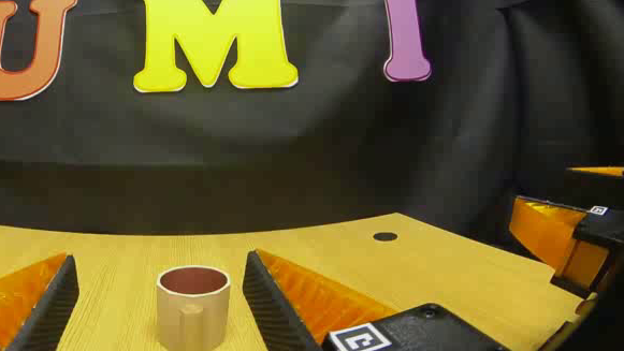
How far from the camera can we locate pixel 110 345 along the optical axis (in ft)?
0.905

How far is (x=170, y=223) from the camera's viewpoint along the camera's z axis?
64.1 cm

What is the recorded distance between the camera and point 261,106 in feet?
2.198

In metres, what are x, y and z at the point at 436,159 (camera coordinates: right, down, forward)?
(0.319, -0.030, 0.829)

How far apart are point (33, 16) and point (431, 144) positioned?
0.979 meters

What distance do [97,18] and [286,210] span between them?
0.615 m

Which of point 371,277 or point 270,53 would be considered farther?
point 270,53

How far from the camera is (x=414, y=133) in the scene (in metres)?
0.799

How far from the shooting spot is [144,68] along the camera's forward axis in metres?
0.576

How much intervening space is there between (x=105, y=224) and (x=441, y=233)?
2.248 ft

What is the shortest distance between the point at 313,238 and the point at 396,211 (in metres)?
0.266

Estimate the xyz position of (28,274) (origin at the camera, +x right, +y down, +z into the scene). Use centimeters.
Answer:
(-10.2, 5.1, 9.5)

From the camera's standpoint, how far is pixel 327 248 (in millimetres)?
615

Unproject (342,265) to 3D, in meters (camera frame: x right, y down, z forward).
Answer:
(0.059, 0.163, 0.547)

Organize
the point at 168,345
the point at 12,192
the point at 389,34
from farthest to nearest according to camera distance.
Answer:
the point at 389,34 → the point at 12,192 → the point at 168,345

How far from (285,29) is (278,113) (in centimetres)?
20.3

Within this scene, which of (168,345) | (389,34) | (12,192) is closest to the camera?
(168,345)

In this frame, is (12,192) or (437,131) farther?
(437,131)

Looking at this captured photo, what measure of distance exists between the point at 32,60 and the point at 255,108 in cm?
48.9

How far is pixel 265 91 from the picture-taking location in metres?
0.671

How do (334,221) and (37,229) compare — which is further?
(334,221)

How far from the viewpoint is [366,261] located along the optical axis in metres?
0.561

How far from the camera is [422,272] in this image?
51.8 cm
